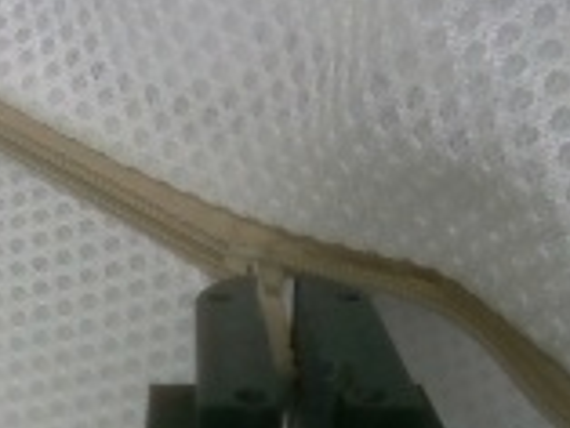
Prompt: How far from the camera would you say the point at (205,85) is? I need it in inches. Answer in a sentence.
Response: The point at (205,85) appears at a camera distance of 3.9 inches.

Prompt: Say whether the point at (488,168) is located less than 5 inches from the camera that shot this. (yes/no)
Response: yes

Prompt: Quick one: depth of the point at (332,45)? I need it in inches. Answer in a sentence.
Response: The photo places the point at (332,45) at a depth of 4.3 inches.

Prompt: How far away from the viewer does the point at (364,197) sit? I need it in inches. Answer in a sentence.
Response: The camera is separated from the point at (364,197) by 3.8 inches.

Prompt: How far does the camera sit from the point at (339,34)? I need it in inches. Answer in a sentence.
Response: The point at (339,34) lies at roughly 4.4 inches from the camera.

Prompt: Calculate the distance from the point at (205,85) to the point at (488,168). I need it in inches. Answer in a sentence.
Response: The 3D distance between the point at (205,85) and the point at (488,168) comes to 1.5 inches.

